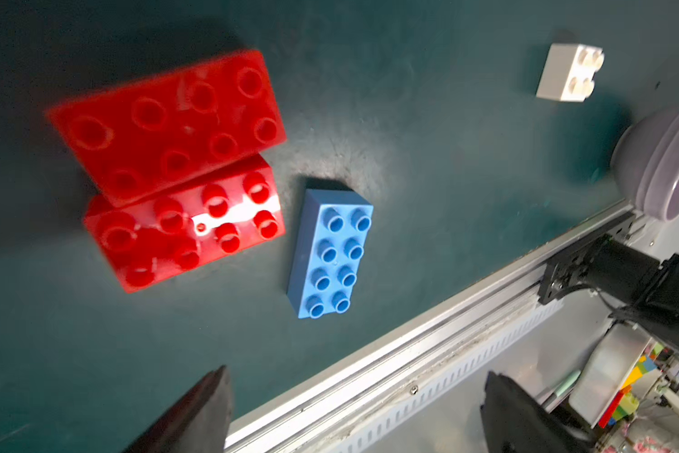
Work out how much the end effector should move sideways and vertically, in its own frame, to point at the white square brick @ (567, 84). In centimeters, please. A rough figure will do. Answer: 14 cm right; 7 cm up
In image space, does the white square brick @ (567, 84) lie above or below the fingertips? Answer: Above
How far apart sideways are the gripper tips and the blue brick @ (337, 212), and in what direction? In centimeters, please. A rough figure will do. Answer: 1 cm left
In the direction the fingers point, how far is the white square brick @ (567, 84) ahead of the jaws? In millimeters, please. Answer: Roughly 159 mm
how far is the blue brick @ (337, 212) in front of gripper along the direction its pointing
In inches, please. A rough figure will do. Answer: Roughly 3 in
